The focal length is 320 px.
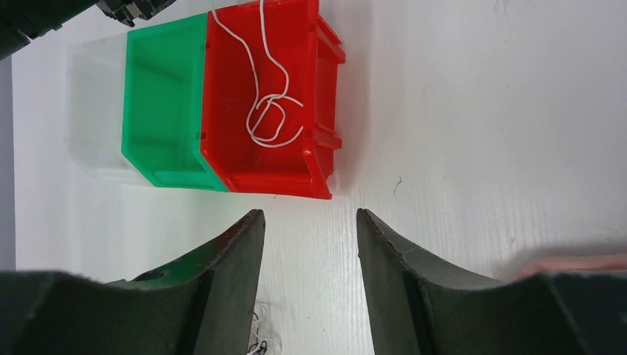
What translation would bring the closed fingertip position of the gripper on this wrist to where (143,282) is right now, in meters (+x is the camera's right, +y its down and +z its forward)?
(-0.034, 0.005, -0.082)

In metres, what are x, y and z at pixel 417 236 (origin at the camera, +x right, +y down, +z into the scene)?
(0.099, 0.054, 0.299)

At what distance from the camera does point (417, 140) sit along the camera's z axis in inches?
11.87

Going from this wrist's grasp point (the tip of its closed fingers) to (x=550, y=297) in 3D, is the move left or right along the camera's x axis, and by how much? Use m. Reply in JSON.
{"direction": "right", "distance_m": 0.026}

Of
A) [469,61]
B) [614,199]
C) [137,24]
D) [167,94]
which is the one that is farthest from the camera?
[137,24]

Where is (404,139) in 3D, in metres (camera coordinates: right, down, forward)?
(0.089, -0.038, 0.306)

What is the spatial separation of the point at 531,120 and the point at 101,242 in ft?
1.923

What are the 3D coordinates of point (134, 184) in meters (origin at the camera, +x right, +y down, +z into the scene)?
(-0.261, 0.008, 0.470)

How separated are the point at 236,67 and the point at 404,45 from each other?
17.3cm

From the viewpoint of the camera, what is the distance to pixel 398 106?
310mm

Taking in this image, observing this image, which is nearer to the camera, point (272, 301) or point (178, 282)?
point (178, 282)

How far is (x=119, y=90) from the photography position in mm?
479

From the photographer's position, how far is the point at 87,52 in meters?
0.419

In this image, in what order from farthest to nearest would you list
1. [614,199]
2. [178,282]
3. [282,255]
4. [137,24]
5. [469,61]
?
[137,24], [282,255], [469,61], [614,199], [178,282]

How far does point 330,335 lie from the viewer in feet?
1.091

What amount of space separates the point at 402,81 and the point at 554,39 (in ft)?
0.402

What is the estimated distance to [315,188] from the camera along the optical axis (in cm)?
29.7

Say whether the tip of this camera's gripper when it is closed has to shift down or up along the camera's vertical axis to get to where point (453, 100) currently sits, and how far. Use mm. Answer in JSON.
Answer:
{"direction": "up", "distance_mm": 87}

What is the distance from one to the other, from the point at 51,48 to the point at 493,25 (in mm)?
711

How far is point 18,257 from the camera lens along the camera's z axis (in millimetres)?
606

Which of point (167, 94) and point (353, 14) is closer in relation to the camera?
point (353, 14)

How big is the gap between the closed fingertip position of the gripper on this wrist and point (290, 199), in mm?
211

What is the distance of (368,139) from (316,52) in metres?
0.101

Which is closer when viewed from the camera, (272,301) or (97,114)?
(272,301)

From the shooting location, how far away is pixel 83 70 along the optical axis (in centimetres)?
42.3

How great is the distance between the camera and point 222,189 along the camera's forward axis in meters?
0.356

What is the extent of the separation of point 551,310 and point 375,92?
1.007 feet
